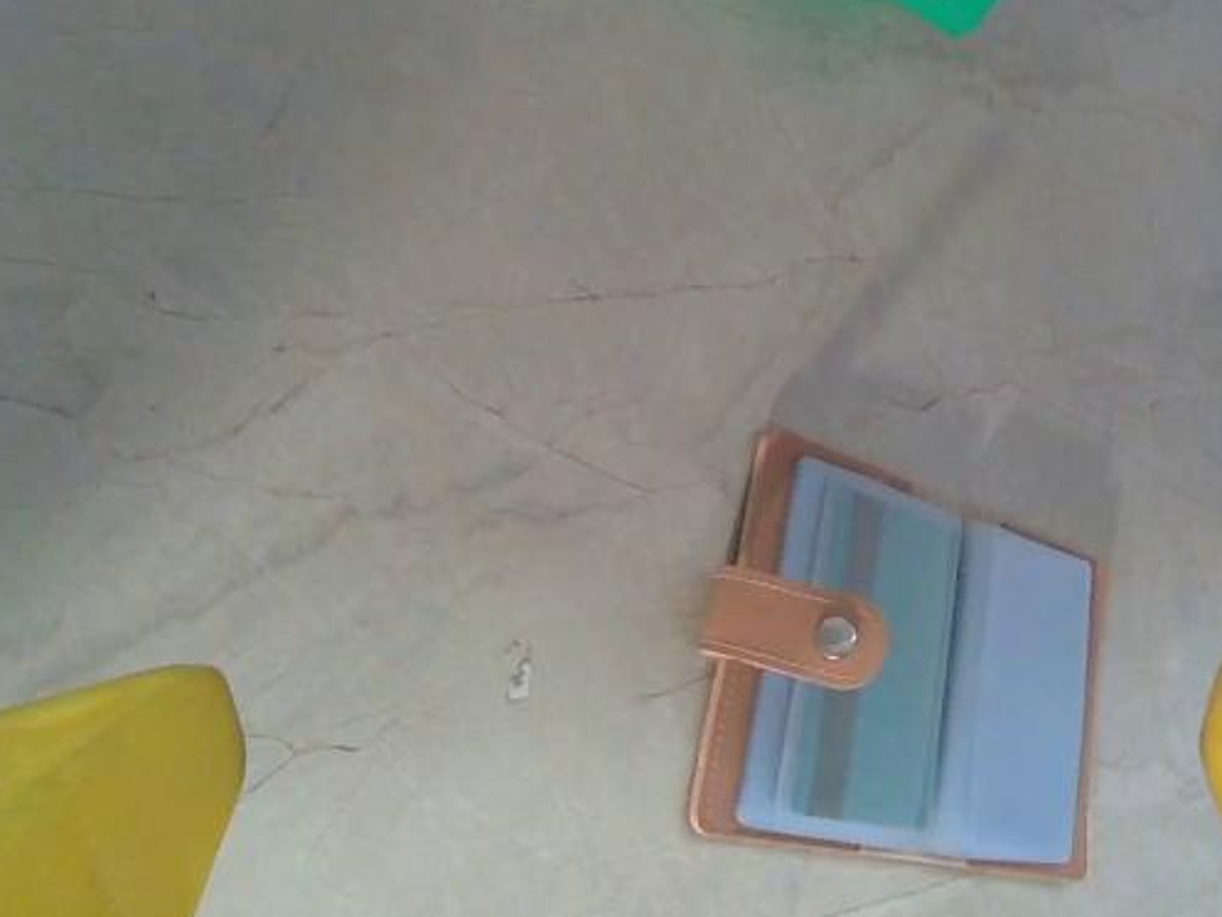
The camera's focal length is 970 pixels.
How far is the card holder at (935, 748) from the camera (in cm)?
26.5
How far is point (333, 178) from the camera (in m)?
0.209
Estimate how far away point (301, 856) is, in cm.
18.3
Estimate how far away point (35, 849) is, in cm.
6.7
